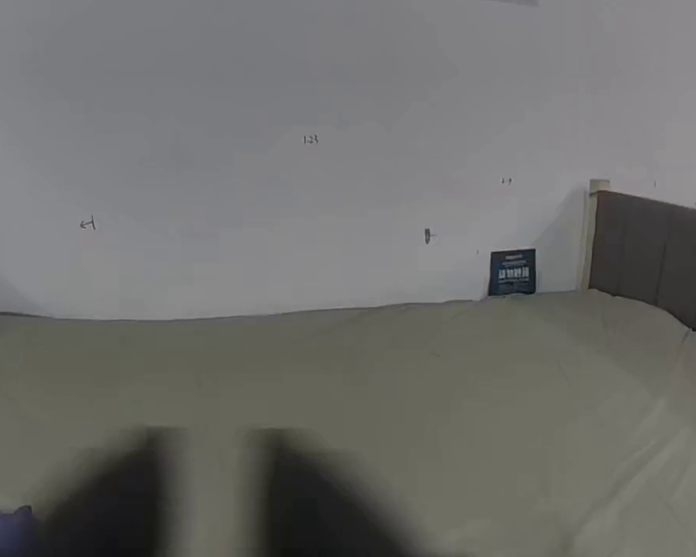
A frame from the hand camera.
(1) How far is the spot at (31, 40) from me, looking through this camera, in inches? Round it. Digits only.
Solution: 35
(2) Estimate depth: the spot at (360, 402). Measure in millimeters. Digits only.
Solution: 767
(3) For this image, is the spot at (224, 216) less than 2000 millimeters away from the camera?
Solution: yes
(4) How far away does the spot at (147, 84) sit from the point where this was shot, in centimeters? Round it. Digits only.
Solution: 102
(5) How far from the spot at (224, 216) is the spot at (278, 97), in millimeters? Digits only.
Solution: 358
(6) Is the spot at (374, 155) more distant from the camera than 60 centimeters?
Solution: yes
